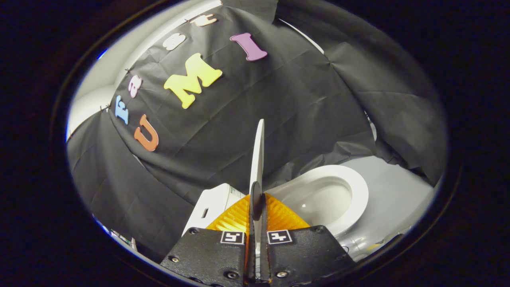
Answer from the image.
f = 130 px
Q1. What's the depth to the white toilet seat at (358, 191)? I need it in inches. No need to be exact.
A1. 11 inches

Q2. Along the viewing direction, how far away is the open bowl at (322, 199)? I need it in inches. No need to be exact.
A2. 20 inches

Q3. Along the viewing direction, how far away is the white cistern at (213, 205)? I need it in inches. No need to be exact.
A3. 17 inches

